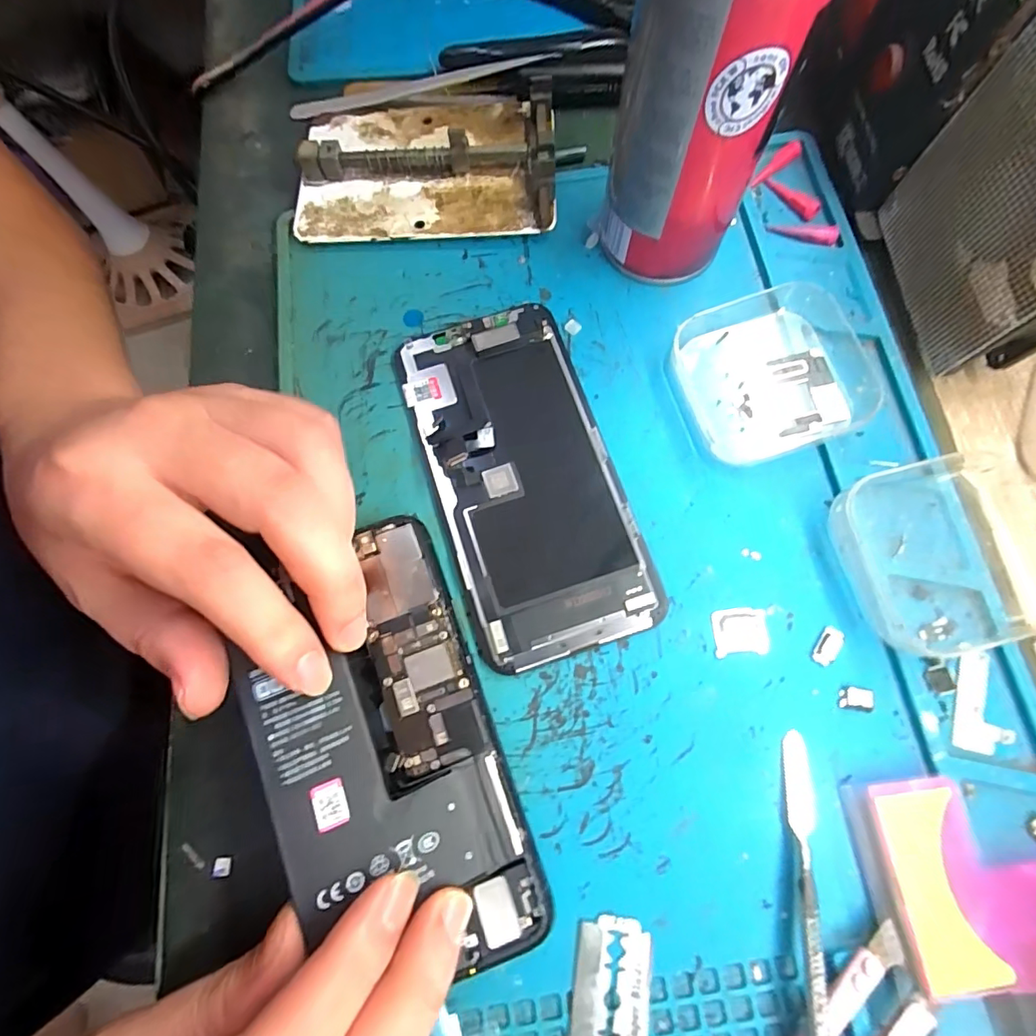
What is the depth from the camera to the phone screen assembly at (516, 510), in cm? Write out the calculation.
Edge pixels: (469, 320), (578, 652)
Real span across the line of sight ≈ 13.3 cm
Span in pixels = √((578 - 469)² + (652 - 320)²) = 349 px
Focal length ≈ 510 px
Distance = focal length × real span / span in pixels = 510 × 13.3 / 349 = 19.4 cm
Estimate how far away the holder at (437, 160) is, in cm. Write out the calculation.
Edge pixels: (297, 164), (582, 153)
Real span across the line of sight ≈ 12.9 cm
Span in pixels = √((582 - 297)² + (164 - 153)²) = 285 px
Distance = focal length × real span / span in pixels = 510 × 12.9 / 285 = 23.1 cm
